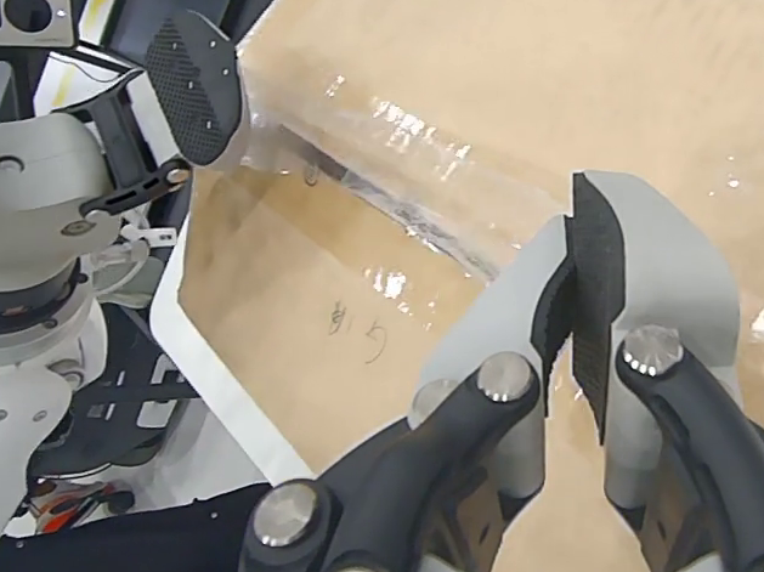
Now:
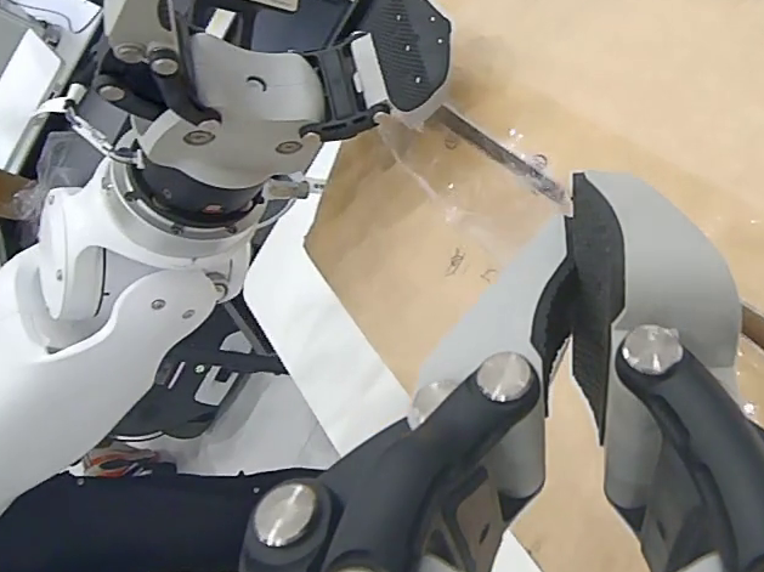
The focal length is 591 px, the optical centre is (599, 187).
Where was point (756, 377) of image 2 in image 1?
hidden
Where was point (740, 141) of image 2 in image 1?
[637, 158]
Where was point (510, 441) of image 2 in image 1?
on the gripper
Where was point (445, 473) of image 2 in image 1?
on the gripper
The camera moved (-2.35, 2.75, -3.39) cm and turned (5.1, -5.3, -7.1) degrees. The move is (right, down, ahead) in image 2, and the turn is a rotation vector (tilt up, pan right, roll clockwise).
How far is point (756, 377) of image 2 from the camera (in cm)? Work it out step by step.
In image 1: hidden, so can't triangulate
Depth ≈ 18.7 cm
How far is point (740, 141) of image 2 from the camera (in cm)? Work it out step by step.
In image 1: (637, 158)
Lens distortion: small
Corrected for the turn = (637, 158) rotated by (-5.1, 5.3, 7.1) degrees = (692, 219)
Parallax in y = 219 - 141 = 78 px
Pixels from centre = 219 - 187 = 32 px
Depth = (focal length × move down - pixels from centre × move ahead) / parallax = (591 × 2.75 - 32 × (-3.39)) / 78 = (1625.25 - (-108.48)) / 78 = 1733.73 / 78 = 22.2 cm
